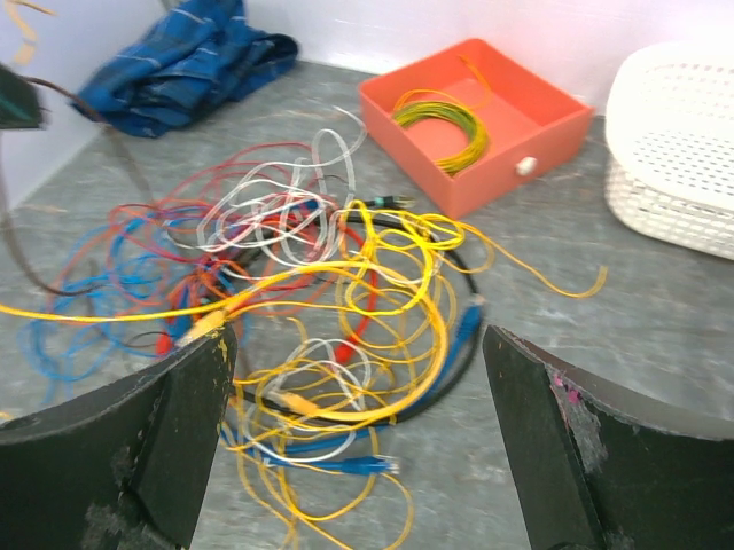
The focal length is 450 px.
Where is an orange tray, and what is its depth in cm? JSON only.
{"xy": [548, 138], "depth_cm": 46.0}
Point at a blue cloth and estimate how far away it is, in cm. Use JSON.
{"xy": [200, 60], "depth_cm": 57.7}
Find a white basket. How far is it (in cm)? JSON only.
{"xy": [671, 97], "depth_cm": 51.5}
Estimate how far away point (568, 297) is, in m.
0.417
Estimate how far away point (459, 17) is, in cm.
56.7
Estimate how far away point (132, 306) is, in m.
0.450
